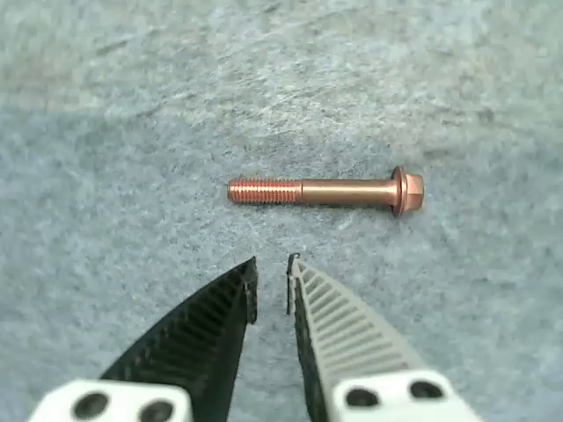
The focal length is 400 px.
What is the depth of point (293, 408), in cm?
19.4
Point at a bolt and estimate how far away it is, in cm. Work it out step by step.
Location: (325, 191)
Opposite edges: (227, 190), (423, 190)
Apparent span = 423 - 227 = 196 px
True span ≈ 7.6 cm
Depth = focal length · true span / apparent span = 400 · 7.6 / 196 = 15.5 cm
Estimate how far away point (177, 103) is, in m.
0.155
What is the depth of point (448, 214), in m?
0.164
